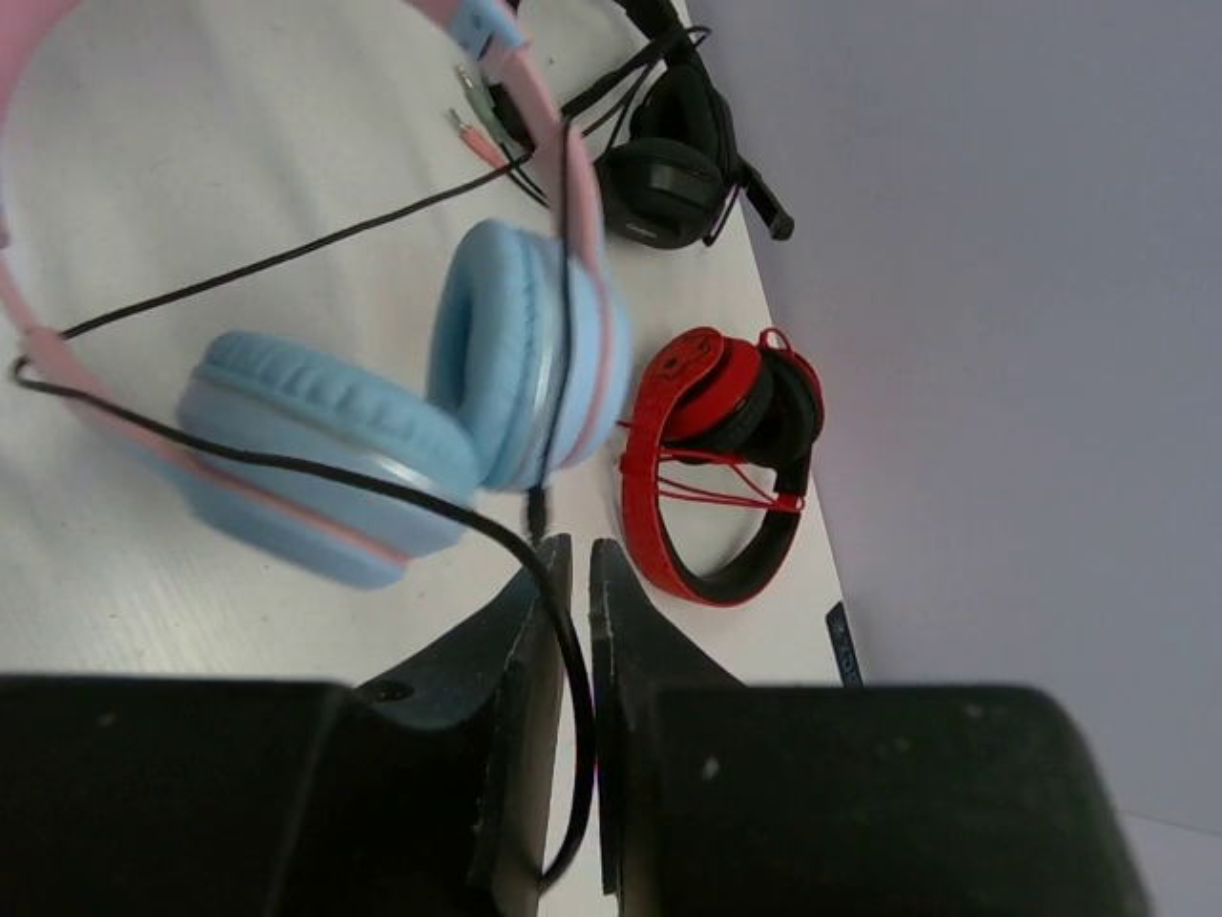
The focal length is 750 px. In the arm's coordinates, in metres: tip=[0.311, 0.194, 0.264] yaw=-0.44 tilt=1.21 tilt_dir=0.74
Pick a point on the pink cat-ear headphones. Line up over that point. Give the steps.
Pink cat-ear headphones: pixel (319, 463)
Spot straight below the gripper: (364, 562)
Gap right in the picture ≈ -0.020 m
Gap up in the picture ≈ 0.025 m
Picture right, in the arm's axes = (cos(yaw), sin(yaw)) = (cos(-0.44), sin(-0.44)) = (0.905, -0.426)
Picture up, in the arm's axes = (-sin(yaw), cos(yaw)) = (0.426, 0.905)
Move = gap right × picture right + gap up × picture up = -0.020 × (0.905, -0.426) + 0.025 × (0.426, 0.905) = (-0.007, 0.031) m
New position = tip + move = (0.311, 0.194) + (-0.007, 0.031) = (0.304, 0.225) m
Distance to move = √((-0.007)² + 0.031²) = 0.032 m
Already lined up (within 0.02 m)? 0.032 ≥ 0.02, so no
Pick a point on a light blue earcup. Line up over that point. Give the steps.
Light blue earcup: pixel (499, 363)
Spot straight below the gripper: (364, 562)
Gap right in the picture ≈ 0.022 m
Gap up in the picture ≈ 0.057 m
Picture right, in the arm's axes = (cos(yaw), sin(yaw)) = (cos(-0.44), sin(-0.44)) = (0.905, -0.426)
Picture up, in the arm's axes = (-sin(yaw), cos(yaw)) = (0.426, 0.905)
Move = gap right × picture right + gap up × picture up = 0.022 × (0.905, -0.426) + 0.057 × (0.426, 0.905) = (0.044, 0.042) m
New position = tip + move = (0.311, 0.194) + (0.044, 0.042) = (0.355, 0.236) m
Distance to move = √(0.044² + 0.042²) = 0.061 m
Already lined up (within 0.02 m)? 0.061 ≥ 0.02, so no
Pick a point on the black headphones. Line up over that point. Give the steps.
Black headphones: pixel (669, 182)
Spot straight below the gripper: (364, 562)
Gap right in the picture ≈ 0.215 m
Gap up in the picture ≈ 0.236 m
Picture right, in the arm's axes = (cos(yaw), sin(yaw)) = (cos(-0.44), sin(-0.44)) = (0.905, -0.426)
Picture up, in the arm's axes = (-sin(yaw), cos(yaw)) = (0.426, 0.905)
Move = gap right × picture right + gap up × picture up = 0.215 × (0.905, -0.426) + 0.236 × (0.426, 0.905) = (0.295, 0.122) m
New position = tip + move = (0.311, 0.194) + (0.295, 0.122) = (0.606, 0.316) m
Distance to move = √(0.295² + 0.122²) = 0.319 m
Already lined up (within 0.02 m)? 0.319 ≥ 0.02, so no
